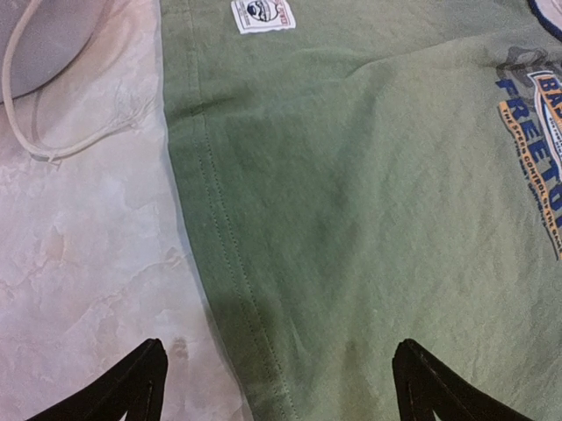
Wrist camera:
Prompt: Would the white drawstring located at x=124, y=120 be left of centre in a horizontally flipped copy of this image?
Response: No.

Prompt: Which way should the gripper move sideways to bump into the white drawstring, right or left, from the camera's view?
Response: Left.

